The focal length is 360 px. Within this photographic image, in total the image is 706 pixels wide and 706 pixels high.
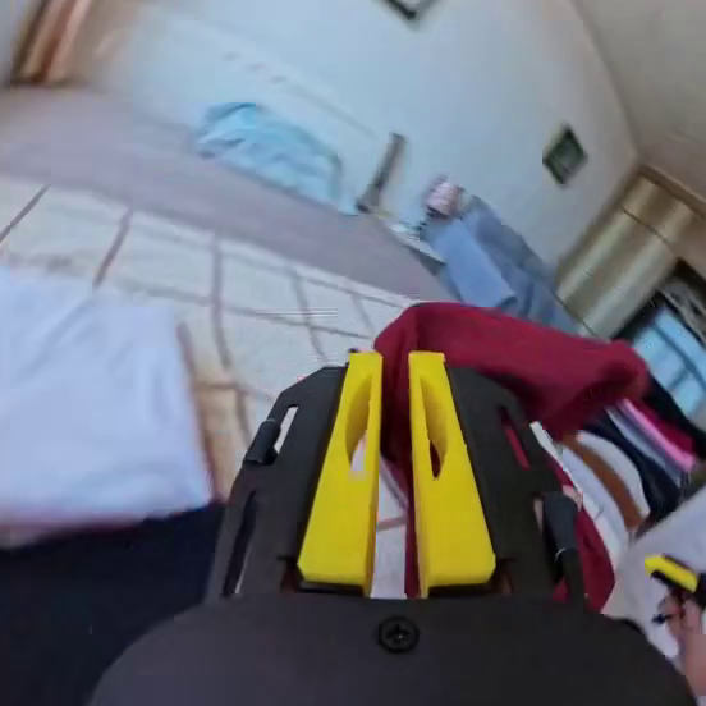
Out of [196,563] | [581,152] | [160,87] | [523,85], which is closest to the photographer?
[196,563]

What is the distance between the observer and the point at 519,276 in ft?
11.076

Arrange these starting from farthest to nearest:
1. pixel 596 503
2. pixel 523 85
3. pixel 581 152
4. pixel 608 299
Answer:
pixel 608 299 > pixel 581 152 > pixel 523 85 > pixel 596 503

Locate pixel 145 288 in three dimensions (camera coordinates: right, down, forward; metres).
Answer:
(-0.347, -0.107, 0.543)

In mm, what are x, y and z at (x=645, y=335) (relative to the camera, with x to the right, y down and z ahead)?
(3686, -236, 3632)

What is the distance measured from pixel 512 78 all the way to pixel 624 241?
281.0 centimetres

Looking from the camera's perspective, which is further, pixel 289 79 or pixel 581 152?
pixel 581 152

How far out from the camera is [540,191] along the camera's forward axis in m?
3.219

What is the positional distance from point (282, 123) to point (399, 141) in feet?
3.168

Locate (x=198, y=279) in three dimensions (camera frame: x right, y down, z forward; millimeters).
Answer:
(-296, -140, 652)

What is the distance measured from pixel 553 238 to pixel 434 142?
2274mm

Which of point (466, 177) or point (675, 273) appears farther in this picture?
point (675, 273)

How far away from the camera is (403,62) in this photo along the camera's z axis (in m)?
1.968

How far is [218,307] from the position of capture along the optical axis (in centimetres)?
61.9

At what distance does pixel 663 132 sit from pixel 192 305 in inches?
194.07

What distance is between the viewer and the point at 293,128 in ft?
6.059

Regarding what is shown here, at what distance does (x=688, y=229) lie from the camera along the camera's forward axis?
10.256 ft

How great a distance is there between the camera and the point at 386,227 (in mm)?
2247

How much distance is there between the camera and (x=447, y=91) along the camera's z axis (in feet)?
7.247

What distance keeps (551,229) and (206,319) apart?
4.289 meters

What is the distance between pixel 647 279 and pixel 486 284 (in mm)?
2962

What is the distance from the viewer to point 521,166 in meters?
2.914

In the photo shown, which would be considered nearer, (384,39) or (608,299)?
(384,39)
